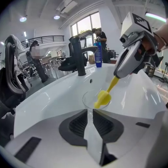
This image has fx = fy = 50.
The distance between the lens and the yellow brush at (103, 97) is 12.7cm.
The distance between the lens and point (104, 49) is 158.0cm.
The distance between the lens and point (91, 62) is 345.4cm.
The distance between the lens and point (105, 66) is 37.4cm.
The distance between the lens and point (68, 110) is 14.1cm.
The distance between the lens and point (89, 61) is 356.7cm.
